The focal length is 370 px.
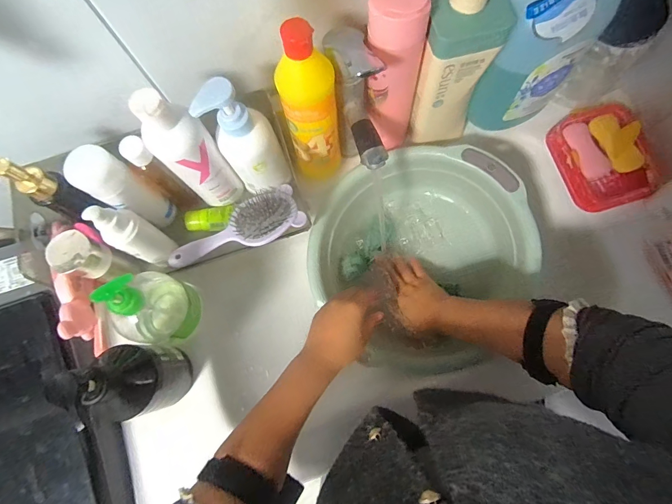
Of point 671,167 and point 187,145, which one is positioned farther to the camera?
point 671,167

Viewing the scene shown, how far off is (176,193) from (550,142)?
535mm

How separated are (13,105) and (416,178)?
1.982 ft

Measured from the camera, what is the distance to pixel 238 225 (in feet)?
1.603

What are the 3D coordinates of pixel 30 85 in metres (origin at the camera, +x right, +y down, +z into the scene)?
(-0.434, -0.236, 0.524)

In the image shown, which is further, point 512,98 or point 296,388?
point 512,98

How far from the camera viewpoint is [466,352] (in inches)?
18.52

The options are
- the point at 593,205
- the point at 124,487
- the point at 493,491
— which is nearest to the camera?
the point at 493,491

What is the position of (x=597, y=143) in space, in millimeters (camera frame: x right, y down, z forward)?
(365, -152, 510)

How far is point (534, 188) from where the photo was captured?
565 mm

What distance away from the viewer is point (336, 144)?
1.549 feet

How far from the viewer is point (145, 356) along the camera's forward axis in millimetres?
399

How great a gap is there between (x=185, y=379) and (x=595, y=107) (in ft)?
2.173

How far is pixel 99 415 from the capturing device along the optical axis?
1.460 feet

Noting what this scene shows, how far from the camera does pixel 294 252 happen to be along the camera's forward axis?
623 millimetres

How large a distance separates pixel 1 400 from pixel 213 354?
233 mm

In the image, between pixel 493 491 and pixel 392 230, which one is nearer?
pixel 493 491

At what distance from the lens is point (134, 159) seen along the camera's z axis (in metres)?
0.409

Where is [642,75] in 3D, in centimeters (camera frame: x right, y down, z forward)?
(41.4, -23.7, 49.1)

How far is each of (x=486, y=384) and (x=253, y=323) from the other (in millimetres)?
337

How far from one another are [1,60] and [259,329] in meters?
0.507

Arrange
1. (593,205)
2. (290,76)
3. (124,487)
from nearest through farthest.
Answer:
1. (290,76)
2. (124,487)
3. (593,205)

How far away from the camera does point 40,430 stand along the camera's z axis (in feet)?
1.367
